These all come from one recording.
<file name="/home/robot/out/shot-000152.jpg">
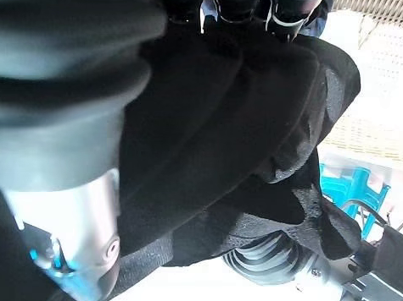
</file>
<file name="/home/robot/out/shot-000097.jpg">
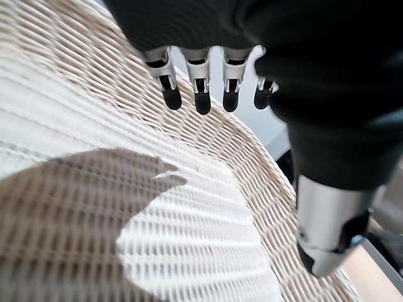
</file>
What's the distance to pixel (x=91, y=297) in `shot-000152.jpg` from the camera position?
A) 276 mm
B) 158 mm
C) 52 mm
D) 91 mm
D
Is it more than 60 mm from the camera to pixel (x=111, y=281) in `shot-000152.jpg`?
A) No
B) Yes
B
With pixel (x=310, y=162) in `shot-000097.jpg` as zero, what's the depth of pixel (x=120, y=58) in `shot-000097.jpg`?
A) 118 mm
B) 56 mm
A
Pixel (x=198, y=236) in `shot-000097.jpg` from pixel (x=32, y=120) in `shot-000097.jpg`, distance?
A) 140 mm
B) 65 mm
A
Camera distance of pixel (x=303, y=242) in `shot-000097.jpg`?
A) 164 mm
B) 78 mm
B
